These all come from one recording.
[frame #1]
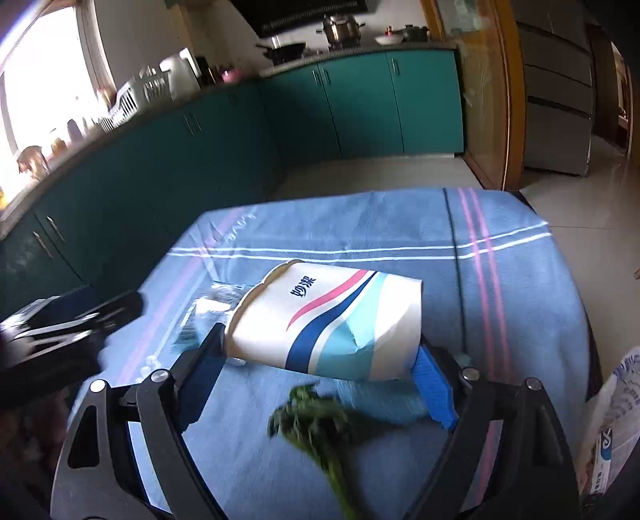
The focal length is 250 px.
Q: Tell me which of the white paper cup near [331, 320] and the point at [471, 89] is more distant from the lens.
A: point at [471, 89]
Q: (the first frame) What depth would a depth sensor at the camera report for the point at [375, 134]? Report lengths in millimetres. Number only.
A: 1430
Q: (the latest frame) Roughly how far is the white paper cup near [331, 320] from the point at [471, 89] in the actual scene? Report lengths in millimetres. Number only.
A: 1529
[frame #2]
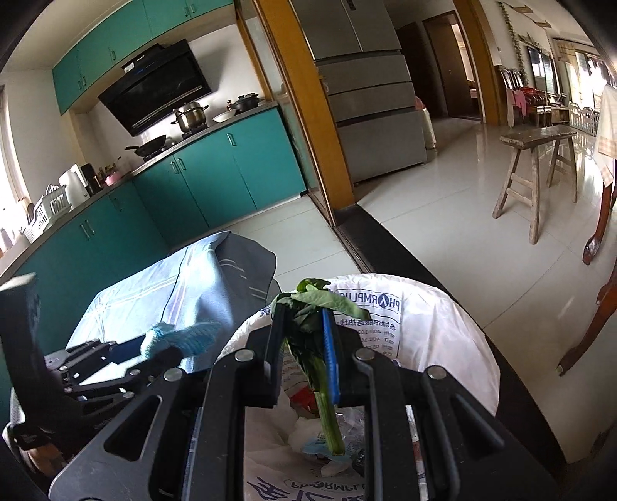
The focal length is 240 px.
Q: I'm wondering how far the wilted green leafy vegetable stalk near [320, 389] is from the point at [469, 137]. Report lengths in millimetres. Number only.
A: 3168
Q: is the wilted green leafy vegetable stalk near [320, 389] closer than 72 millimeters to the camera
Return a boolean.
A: false
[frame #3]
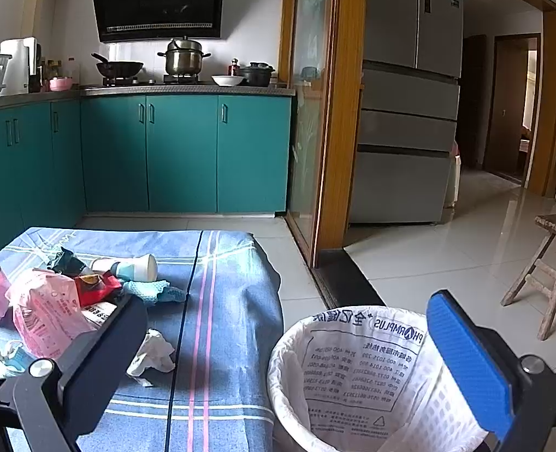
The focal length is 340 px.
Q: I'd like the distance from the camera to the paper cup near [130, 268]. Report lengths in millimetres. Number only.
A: 441
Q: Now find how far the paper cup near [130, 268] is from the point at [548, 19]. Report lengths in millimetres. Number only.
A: 4811
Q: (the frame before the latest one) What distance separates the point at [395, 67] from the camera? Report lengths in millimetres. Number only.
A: 1290
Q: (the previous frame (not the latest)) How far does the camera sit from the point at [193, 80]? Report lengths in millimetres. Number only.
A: 1505
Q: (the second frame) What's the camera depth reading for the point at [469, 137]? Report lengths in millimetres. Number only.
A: 2126
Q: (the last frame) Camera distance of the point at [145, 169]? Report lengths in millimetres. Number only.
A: 1877
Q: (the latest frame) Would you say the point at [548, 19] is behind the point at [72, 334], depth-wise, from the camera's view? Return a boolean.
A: true
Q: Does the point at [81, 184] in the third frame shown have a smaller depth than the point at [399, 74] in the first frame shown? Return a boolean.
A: false
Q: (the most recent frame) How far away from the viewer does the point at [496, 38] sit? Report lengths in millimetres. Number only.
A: 3442
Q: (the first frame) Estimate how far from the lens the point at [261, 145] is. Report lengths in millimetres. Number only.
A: 1415
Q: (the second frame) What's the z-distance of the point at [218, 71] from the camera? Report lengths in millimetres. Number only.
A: 1626
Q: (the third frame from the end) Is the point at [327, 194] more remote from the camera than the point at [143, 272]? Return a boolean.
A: true
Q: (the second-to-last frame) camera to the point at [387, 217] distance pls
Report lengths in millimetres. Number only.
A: 1285
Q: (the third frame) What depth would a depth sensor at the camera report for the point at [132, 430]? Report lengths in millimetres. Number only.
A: 252
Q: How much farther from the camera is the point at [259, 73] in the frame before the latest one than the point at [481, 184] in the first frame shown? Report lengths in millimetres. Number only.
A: 536
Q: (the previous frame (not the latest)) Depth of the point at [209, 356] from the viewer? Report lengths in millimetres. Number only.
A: 243
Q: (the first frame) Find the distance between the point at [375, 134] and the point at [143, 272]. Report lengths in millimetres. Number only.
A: 1493
